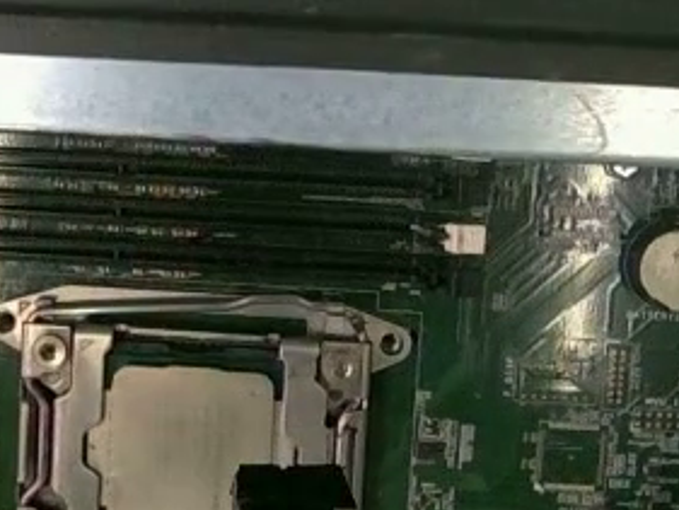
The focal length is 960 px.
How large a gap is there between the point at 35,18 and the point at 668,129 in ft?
0.178

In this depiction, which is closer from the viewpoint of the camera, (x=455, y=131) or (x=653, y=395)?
(x=455, y=131)

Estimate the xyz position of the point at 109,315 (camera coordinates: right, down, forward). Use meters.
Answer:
(-0.056, 0.015, 0.231)

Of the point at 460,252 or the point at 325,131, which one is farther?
the point at 460,252

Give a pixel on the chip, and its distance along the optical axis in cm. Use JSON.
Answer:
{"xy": [175, 453], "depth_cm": 23.3}

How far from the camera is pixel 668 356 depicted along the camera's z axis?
248 millimetres

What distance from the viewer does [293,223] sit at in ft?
0.761

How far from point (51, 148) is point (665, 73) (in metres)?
0.169

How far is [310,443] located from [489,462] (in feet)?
0.150

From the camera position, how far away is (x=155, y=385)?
0.752 feet

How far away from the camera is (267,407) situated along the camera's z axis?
0.763ft

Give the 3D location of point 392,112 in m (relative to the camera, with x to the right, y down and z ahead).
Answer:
(0.004, -0.012, 0.081)

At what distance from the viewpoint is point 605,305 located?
24.4 cm

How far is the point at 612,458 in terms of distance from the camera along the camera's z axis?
0.824 feet

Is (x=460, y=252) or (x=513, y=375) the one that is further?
(x=513, y=375)

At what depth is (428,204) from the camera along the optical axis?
230 millimetres

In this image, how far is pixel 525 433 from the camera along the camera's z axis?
0.814 feet
